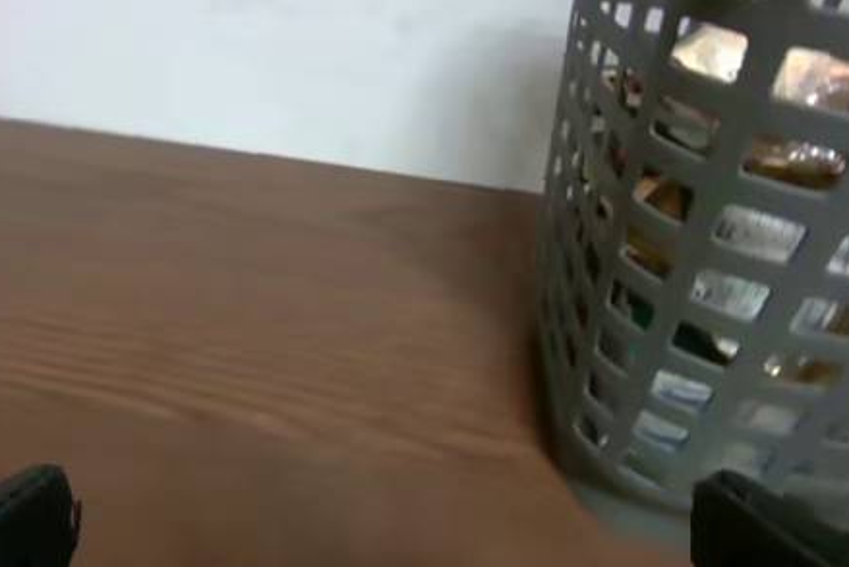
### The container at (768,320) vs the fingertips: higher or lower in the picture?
Higher.

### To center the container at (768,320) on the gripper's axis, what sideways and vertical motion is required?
12.5 cm right; 2.8 cm down.

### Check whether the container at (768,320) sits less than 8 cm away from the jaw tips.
Nope.

